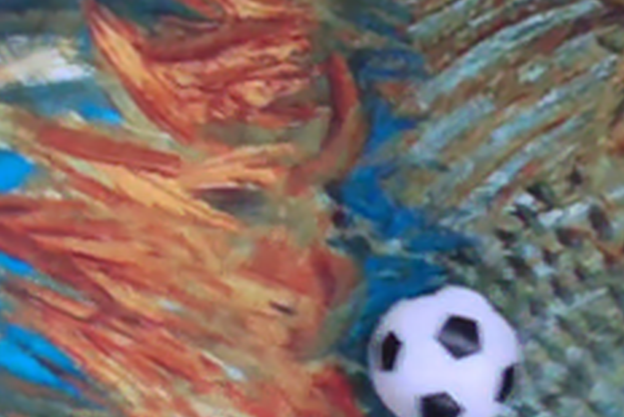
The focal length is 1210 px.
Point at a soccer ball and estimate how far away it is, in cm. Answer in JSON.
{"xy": [445, 343], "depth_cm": 27.4}
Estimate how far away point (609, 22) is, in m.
0.302
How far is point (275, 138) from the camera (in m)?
0.305
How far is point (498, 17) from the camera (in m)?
0.303
